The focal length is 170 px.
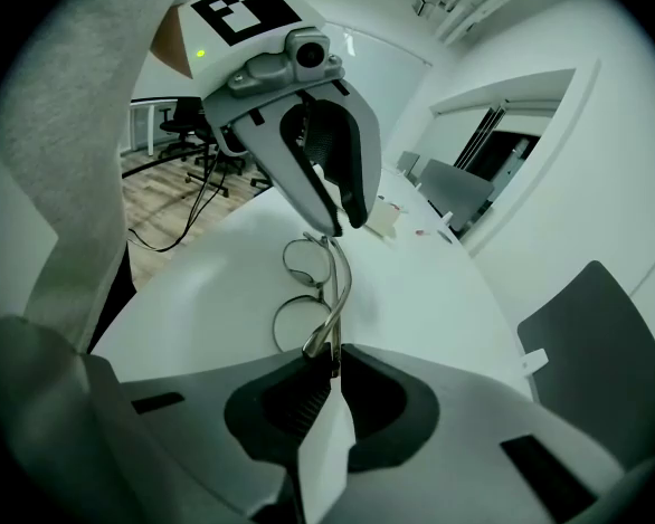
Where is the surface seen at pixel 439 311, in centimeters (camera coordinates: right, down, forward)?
(16.2, 7.2, 21.2)

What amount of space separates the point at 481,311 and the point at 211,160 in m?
2.35

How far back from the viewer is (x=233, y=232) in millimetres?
170

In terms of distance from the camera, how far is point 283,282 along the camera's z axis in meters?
0.15

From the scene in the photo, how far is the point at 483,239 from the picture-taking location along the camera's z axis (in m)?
0.51

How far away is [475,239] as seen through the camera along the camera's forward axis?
0.55 m

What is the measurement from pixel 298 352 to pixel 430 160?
147.9cm

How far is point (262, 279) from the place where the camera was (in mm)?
147

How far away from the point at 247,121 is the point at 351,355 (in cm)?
15.9

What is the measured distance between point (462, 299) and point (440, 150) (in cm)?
192.0

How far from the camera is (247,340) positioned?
0.357ft

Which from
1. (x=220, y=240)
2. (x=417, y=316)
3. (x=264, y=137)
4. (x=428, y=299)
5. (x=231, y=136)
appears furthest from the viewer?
(x=428, y=299)

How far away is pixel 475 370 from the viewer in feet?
0.51

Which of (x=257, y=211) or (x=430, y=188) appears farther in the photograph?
(x=430, y=188)

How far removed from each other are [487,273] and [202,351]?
2.502 ft

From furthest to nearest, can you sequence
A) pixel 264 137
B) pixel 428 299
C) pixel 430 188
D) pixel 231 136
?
pixel 430 188
pixel 428 299
pixel 231 136
pixel 264 137

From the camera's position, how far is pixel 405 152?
1.77 m

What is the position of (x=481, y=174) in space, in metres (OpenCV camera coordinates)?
(1.221, -0.699, 0.959)

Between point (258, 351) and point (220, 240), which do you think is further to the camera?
point (220, 240)

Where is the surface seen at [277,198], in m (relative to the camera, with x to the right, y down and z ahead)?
(-0.078, -0.099, 0.250)

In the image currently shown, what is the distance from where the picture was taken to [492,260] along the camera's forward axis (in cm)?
46.4

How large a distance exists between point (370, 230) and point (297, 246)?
0.15 m
